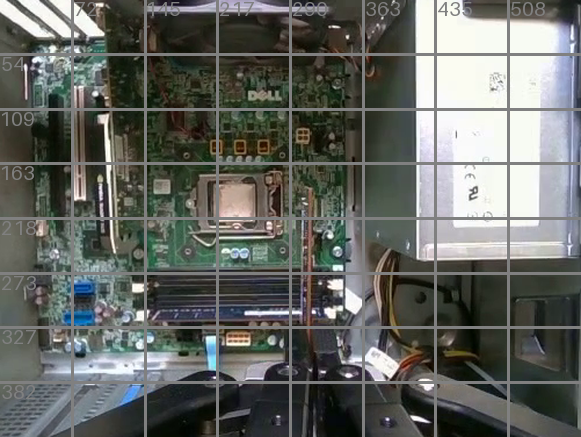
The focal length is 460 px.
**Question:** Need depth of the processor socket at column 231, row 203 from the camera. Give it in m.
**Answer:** 0.357 m

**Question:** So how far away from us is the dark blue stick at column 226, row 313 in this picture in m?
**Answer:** 0.344 m

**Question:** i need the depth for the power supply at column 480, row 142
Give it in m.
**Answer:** 0.226 m

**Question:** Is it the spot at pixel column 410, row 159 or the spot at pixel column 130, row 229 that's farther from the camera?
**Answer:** The spot at pixel column 130, row 229

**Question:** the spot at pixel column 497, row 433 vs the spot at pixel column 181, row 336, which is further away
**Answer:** The spot at pixel column 181, row 336

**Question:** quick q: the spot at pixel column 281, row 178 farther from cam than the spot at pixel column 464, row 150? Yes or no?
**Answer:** Yes

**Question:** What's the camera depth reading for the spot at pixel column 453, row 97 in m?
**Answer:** 0.224 m

